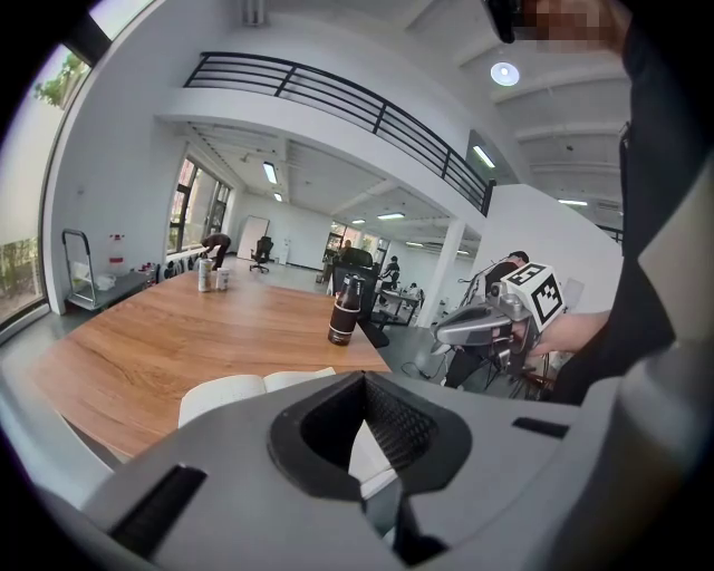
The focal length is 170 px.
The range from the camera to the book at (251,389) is 0.26 m.
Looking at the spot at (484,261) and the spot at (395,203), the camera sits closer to the spot at (484,261).
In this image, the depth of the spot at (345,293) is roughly 0.56 m.
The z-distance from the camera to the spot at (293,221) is 5.26 m.
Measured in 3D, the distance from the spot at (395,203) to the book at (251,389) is 4.31 m.
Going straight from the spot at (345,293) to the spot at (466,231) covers 3.97 m.
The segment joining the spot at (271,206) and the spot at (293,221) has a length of 1.00 m.
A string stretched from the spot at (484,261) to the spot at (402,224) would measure 2.53 m.
